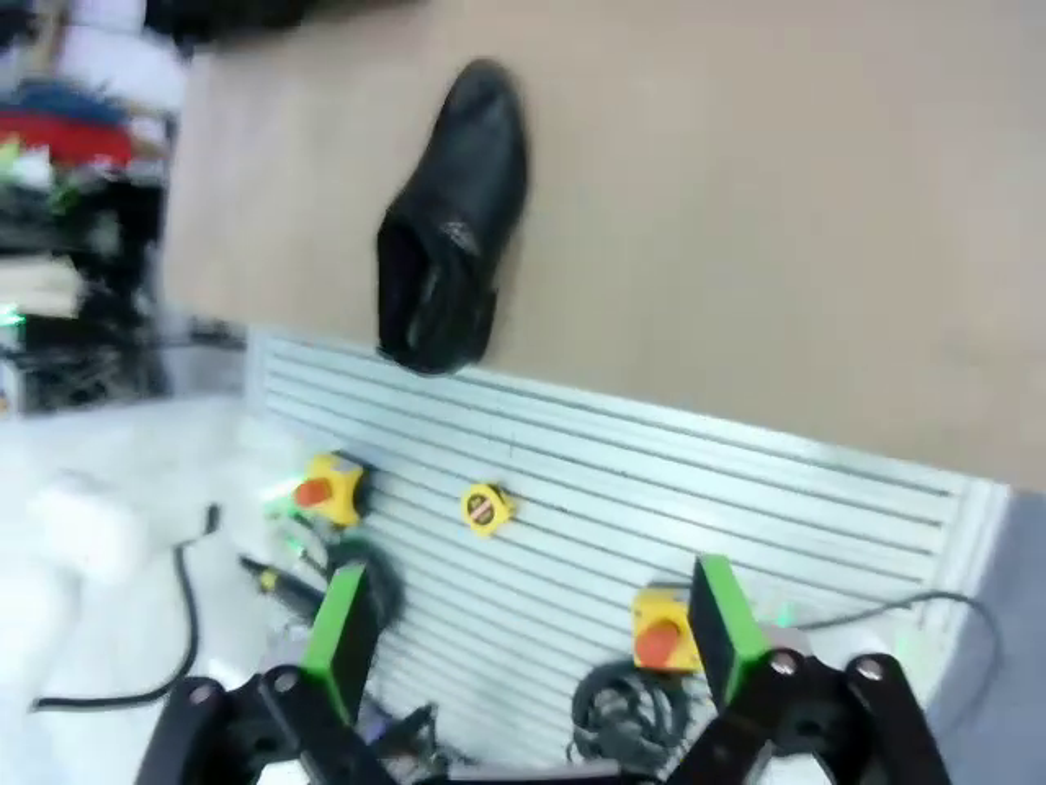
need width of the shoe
About 4.1 in.
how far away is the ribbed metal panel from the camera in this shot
About 23.9 in.
